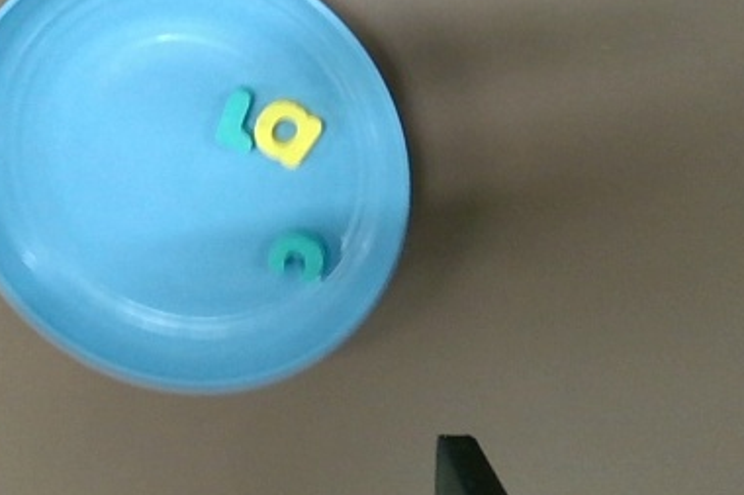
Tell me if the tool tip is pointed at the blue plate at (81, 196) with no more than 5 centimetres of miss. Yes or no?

No.

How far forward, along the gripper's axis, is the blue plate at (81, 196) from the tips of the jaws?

184 millimetres.

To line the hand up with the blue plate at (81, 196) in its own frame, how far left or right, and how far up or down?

Left: 72 millimetres and up: 32 millimetres.

